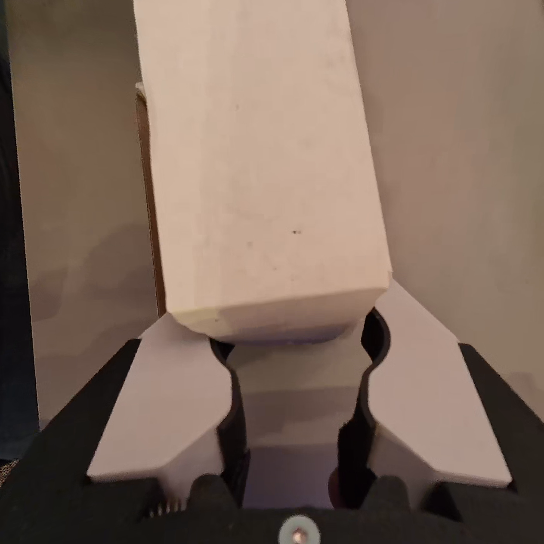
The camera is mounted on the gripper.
Of the point at (474, 276) and the point at (55, 227), the one nearer the lens is the point at (474, 276).
Along the depth axis, the point at (247, 480) lies beyond the point at (353, 130) by 14.0 cm.
The point at (37, 462) has a depth from the camera of 6.4 cm.
Comparing the point at (483, 244) and the point at (416, 35), the more distant object is the point at (416, 35).
The 3D distance between the point at (483, 244) and the point at (55, 227) comes to 31.1 cm.
Measured point to point, the point at (474, 276) and the point at (353, 130) are 18.4 cm apart.
The distance of the point at (37, 462) from the point at (416, 35) is about 31.8 cm.
